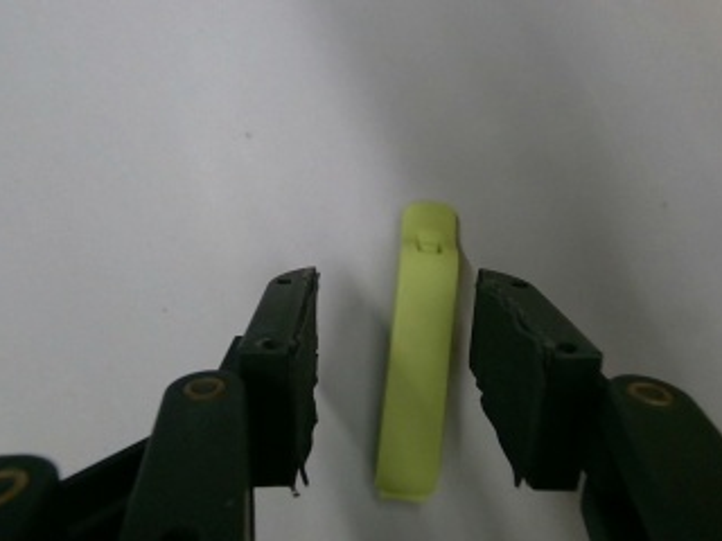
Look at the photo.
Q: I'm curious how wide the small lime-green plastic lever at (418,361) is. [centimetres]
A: Best guess: 1.4 cm.
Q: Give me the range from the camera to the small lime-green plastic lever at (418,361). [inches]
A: The small lime-green plastic lever at (418,361) sits about 4.2 in away.
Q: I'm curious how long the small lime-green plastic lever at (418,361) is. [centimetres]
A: 6.8 cm or so.
